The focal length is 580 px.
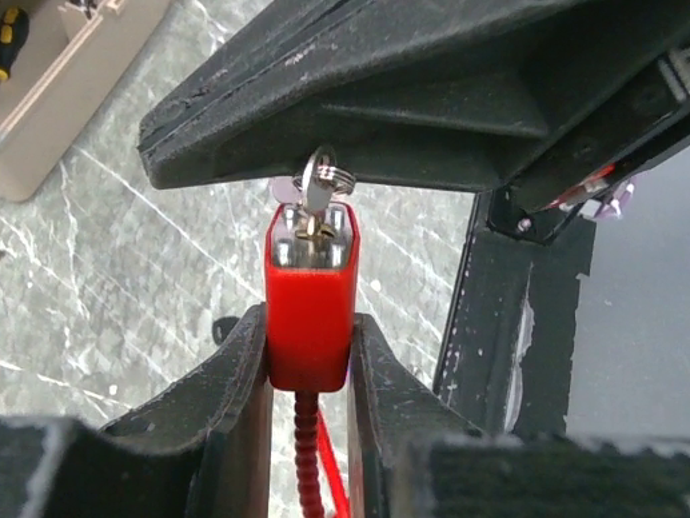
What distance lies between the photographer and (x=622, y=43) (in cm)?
9.7

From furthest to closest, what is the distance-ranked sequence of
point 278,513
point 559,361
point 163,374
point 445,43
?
point 559,361, point 163,374, point 278,513, point 445,43

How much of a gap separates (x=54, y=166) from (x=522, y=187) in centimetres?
51.4

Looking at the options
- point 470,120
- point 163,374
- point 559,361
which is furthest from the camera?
point 559,361

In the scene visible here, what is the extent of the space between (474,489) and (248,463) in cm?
5.1

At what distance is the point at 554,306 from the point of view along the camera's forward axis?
0.556 meters

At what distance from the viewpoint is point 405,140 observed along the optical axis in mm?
128

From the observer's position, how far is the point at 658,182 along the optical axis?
642 mm

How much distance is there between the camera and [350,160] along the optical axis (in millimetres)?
124

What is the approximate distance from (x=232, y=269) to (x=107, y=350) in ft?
0.417

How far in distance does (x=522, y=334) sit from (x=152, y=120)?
486mm

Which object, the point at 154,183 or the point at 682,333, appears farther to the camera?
the point at 682,333

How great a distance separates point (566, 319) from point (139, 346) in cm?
39.2

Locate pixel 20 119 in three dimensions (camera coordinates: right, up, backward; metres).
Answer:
(-0.253, 0.109, -0.443)

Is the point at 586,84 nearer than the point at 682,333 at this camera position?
Yes

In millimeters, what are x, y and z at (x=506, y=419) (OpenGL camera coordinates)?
(140, -140, -502)

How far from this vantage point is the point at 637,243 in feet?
1.976

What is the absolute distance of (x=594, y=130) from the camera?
114 millimetres

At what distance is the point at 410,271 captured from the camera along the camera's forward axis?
55.4 cm

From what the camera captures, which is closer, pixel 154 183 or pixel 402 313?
pixel 154 183

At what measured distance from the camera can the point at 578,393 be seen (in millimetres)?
523

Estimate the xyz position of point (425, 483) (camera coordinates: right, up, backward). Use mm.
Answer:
(5, -13, -33)

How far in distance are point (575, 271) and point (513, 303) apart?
0.261 feet
